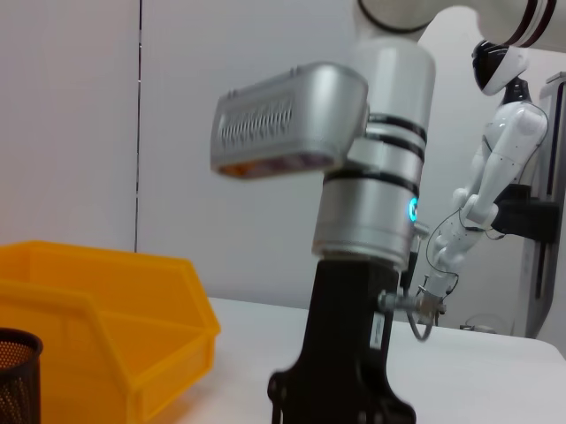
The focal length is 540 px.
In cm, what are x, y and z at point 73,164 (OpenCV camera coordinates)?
(-29.9, -7.3, 79.9)

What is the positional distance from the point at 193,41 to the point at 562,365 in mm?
641

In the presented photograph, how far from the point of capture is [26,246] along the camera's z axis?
539 millimetres

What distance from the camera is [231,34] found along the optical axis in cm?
78.7

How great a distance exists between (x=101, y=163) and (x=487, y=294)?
6.077 ft

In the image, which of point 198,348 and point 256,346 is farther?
point 256,346

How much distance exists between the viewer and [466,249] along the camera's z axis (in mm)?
1818

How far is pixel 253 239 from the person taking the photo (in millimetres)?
808

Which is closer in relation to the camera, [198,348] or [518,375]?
[198,348]

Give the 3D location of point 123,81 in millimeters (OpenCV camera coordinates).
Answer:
(-228, -198, 806)

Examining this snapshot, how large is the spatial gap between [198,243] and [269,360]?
296 millimetres

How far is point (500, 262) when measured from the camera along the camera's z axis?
220.3cm

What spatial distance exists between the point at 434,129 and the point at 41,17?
174.8cm

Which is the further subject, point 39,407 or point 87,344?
point 87,344

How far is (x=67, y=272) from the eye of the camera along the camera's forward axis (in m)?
0.528

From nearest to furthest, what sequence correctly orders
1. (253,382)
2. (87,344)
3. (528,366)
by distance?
(87,344) < (253,382) < (528,366)

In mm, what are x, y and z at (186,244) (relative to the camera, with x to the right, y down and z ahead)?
(-140, 46, 828)

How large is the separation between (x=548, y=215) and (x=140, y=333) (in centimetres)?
171.4

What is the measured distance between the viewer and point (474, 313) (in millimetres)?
2241

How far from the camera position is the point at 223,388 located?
1.652 feet

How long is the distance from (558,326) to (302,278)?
1.400m

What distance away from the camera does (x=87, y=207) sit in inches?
32.03

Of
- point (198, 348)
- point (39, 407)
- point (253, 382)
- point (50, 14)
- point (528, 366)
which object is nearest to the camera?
point (39, 407)
